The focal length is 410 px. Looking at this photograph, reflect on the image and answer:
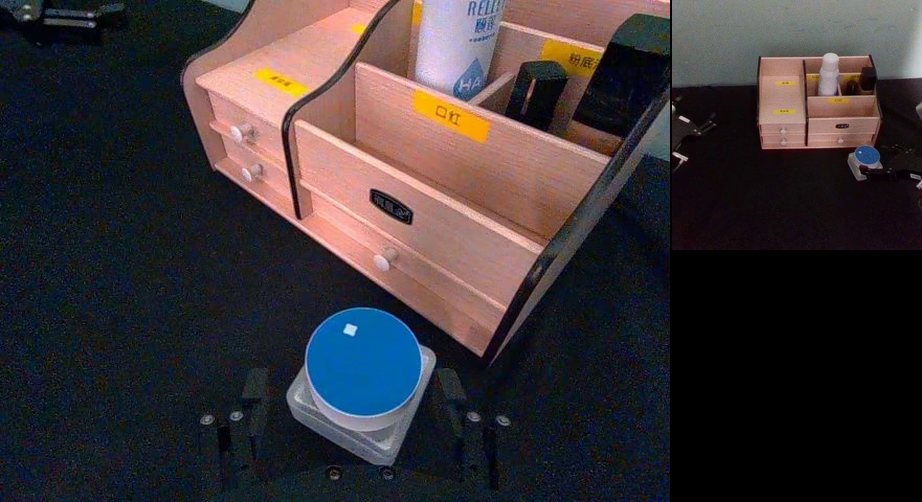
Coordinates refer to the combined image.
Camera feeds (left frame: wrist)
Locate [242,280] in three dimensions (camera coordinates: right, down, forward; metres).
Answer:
(-0.063, 0.021, 0.288)

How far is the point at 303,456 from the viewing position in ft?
0.701

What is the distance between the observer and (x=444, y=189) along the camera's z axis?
27.2 centimetres

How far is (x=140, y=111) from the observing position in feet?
1.439

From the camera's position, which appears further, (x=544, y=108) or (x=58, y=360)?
(x=58, y=360)

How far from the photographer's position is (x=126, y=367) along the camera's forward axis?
0.825 feet

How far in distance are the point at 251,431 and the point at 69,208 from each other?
30.6cm

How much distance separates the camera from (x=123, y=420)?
0.758ft

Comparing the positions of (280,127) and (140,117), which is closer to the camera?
(280,127)

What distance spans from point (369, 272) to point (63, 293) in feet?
0.712

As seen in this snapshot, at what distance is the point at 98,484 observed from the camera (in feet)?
0.693

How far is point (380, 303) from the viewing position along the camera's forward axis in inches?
10.65

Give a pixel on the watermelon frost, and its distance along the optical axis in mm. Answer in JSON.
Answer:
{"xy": [363, 368], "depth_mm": 182}

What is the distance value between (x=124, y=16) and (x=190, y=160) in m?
0.124

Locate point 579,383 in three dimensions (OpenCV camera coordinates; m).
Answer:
(0.138, 0.074, 0.229)

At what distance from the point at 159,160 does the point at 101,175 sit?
53mm

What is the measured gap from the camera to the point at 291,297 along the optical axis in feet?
0.909

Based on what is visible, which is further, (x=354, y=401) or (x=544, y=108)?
(x=544, y=108)
